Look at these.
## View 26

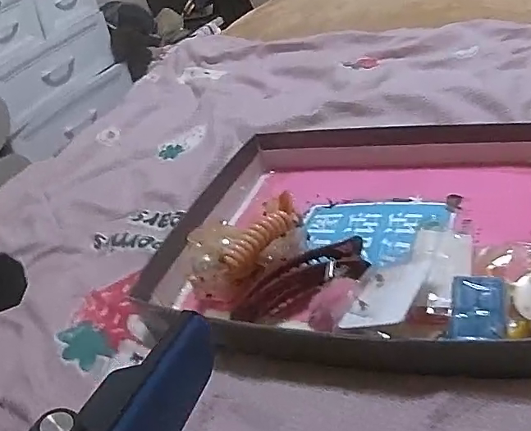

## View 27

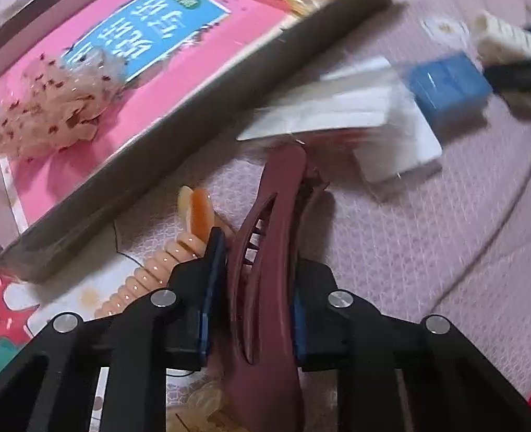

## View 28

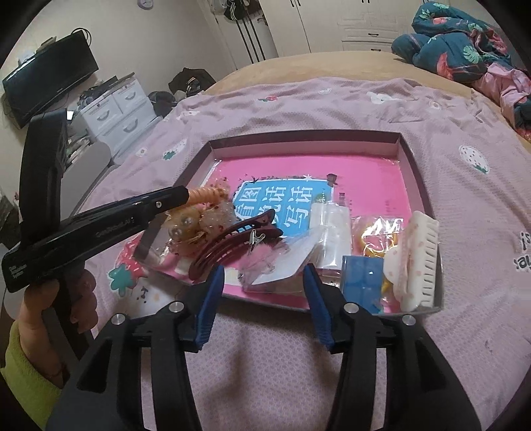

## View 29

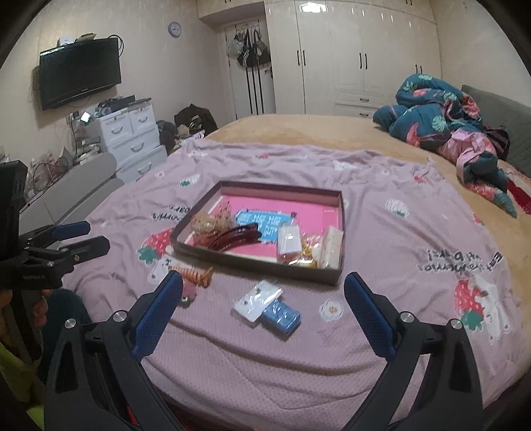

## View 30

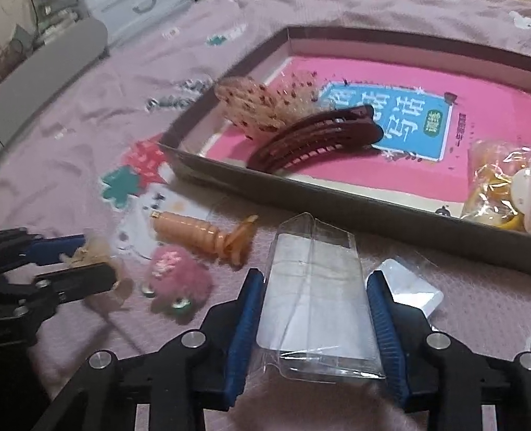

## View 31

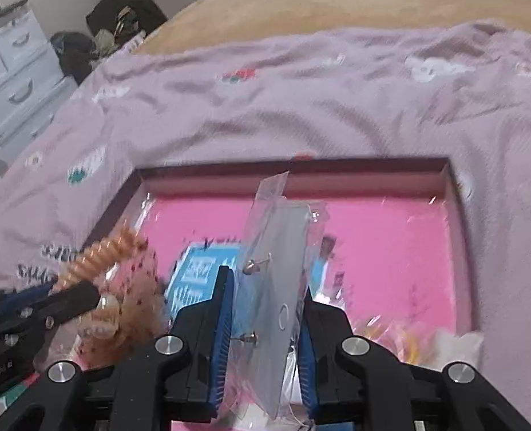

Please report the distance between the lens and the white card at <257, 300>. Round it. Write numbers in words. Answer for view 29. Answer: Twenty-seven centimetres
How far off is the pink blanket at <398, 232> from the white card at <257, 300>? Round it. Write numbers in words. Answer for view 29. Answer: Thirty centimetres
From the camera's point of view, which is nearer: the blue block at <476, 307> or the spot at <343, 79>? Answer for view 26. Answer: The blue block at <476, 307>
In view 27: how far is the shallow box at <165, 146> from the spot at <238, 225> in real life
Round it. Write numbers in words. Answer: Five centimetres
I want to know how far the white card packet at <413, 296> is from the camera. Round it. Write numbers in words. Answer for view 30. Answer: Fourteen centimetres
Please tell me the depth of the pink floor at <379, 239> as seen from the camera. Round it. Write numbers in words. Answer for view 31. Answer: Twenty-six centimetres
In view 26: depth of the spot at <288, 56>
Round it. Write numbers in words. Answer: Seventy-seven centimetres
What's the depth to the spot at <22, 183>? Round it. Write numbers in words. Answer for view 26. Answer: Sixty-eight centimetres
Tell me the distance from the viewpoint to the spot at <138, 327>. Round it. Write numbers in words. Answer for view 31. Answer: Twenty-three centimetres
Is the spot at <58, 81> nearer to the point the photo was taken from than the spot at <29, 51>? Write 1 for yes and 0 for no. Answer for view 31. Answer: 0
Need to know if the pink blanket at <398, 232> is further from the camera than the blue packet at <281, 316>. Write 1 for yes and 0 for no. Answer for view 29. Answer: 1
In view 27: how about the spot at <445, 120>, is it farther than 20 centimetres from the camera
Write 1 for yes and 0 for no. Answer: 0
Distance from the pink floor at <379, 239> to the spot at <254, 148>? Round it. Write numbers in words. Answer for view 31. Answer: Seventeen centimetres
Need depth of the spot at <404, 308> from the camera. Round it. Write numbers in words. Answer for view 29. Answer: Twenty-two centimetres
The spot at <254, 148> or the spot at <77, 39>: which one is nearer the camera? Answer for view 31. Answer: The spot at <254, 148>
